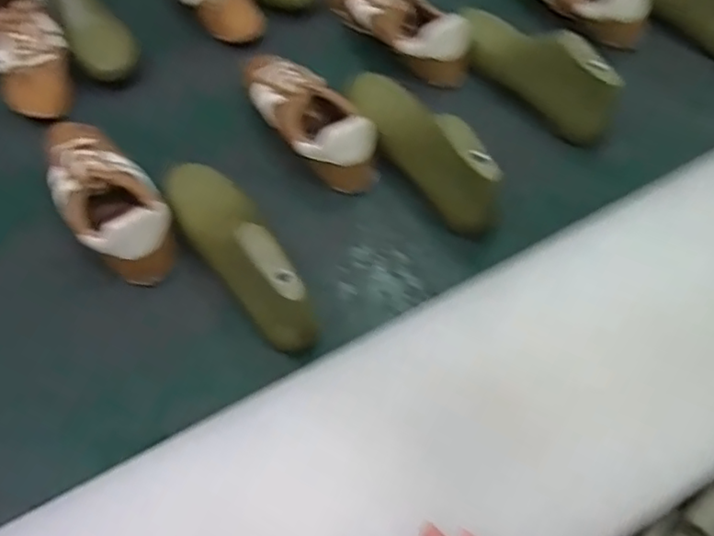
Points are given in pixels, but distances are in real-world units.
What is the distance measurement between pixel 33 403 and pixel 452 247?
1.522 ft

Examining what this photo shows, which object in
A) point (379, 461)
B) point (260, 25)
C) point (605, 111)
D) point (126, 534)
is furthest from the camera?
point (260, 25)

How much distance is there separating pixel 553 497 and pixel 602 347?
14.0cm

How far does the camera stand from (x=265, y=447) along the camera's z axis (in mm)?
519

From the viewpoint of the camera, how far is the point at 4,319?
1.932 ft

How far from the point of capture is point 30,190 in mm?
736

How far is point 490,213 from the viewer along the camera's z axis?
26.54 inches

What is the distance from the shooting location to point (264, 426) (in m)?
0.527

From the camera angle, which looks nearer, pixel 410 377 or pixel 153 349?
pixel 410 377

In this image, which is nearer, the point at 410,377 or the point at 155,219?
the point at 410,377

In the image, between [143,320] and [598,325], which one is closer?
[598,325]

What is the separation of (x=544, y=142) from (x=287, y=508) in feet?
1.918

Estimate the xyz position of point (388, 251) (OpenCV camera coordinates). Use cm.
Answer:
(3.2, -1.7, 71.7)

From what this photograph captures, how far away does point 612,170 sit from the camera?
0.824m

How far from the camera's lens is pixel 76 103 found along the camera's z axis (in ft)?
2.682

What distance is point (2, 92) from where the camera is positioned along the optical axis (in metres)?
0.803

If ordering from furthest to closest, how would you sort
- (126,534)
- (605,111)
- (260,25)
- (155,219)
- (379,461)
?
(260,25)
(605,111)
(155,219)
(379,461)
(126,534)

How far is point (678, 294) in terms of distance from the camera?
594 mm

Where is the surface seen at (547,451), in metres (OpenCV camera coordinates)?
(0.150, 0.149, 0.512)

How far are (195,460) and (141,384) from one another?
0.454 feet

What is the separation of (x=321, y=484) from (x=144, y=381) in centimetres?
22.3

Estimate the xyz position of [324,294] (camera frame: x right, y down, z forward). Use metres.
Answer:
(-0.041, 0.033, 0.741)

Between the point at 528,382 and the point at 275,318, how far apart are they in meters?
0.239
